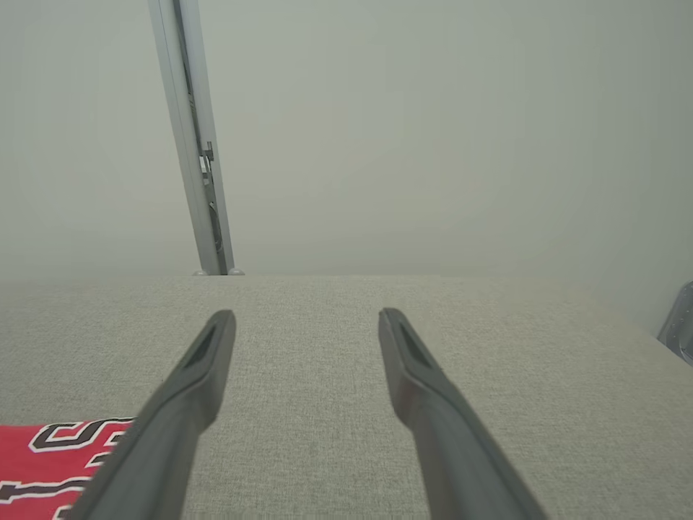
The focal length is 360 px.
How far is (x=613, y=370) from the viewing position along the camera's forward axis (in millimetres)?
296

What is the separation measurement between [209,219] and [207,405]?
677mm

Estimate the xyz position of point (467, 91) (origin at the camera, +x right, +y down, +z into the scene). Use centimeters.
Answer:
(19.0, -26.8, 61.7)

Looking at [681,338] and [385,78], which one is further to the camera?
[681,338]

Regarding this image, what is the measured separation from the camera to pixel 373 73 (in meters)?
0.603

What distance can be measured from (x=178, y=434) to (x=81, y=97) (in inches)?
29.31

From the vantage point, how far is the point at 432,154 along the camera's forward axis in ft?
2.153

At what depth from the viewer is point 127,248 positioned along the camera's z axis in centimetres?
69.8

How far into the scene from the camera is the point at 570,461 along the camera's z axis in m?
0.216

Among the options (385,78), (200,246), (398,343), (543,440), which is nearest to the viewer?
(398,343)

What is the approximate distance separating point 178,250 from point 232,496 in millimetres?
619

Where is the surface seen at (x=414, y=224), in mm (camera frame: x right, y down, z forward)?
(127, -66, 707)

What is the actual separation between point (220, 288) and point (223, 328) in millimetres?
328

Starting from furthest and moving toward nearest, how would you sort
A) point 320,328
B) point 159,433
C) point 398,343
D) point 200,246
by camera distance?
1. point 200,246
2. point 320,328
3. point 398,343
4. point 159,433

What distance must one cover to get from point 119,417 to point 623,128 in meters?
0.805

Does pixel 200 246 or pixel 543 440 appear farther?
pixel 200 246

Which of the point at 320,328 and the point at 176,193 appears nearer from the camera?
the point at 320,328

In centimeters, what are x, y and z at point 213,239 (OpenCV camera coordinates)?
(-27.3, -4.3, 71.1)

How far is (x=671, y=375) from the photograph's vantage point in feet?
0.960

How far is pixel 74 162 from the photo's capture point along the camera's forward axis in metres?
0.624

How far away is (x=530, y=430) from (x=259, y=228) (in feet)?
1.905

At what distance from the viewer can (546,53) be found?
598mm

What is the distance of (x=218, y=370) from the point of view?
80 mm
